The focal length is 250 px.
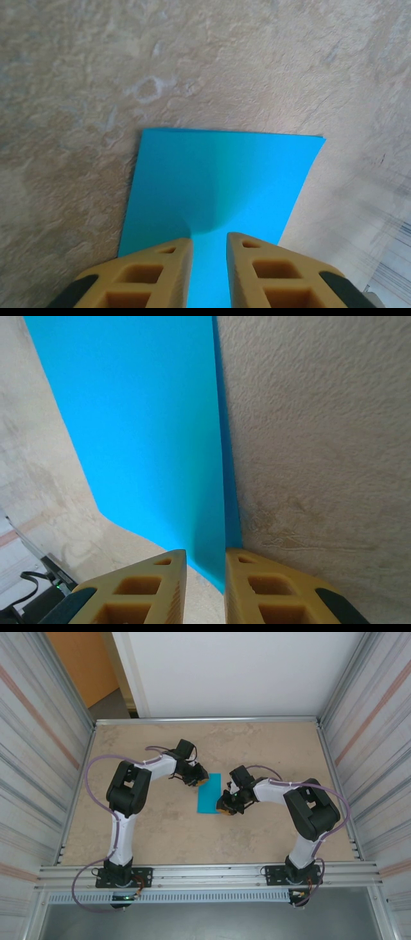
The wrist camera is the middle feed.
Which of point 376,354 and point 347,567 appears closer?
point 376,354

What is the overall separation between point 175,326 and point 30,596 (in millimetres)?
517

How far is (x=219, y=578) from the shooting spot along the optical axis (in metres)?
0.10

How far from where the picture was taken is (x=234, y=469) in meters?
0.08

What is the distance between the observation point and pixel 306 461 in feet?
0.20

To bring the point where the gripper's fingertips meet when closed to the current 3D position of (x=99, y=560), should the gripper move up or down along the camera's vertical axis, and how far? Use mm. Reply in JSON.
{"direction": "down", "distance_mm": 50}

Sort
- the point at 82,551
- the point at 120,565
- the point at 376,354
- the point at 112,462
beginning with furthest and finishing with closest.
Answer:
1. the point at 82,551
2. the point at 120,565
3. the point at 112,462
4. the point at 376,354

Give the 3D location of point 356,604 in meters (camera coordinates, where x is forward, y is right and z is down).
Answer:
(0.072, 0.043, 0.039)

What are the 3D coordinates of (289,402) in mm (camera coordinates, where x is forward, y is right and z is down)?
(57, 19, -15)

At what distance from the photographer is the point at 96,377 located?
0.10 meters

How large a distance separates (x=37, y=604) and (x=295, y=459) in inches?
18.56

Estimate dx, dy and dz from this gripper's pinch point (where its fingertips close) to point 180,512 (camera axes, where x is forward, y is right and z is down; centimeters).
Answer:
(0.8, -1.0, -1.6)

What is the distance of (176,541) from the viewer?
0.12 metres

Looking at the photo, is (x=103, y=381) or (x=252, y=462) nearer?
(x=252, y=462)

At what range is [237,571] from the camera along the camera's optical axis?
0.07 meters

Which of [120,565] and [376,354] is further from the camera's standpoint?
[120,565]

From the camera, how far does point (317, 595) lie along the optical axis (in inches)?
2.37

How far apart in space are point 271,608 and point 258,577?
0.01 metres

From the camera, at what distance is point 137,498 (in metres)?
0.12

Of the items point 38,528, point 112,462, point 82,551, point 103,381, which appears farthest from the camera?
point 38,528

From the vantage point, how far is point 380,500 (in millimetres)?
54

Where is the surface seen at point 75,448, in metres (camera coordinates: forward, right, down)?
(0.144, -0.074, -0.011)

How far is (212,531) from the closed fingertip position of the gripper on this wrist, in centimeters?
1.1

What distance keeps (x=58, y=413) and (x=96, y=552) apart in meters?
0.14

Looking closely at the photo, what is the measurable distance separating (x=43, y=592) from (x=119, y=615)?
0.44m

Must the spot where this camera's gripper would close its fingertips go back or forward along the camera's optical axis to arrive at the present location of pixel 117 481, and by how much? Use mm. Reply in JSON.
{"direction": "forward", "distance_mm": 32}
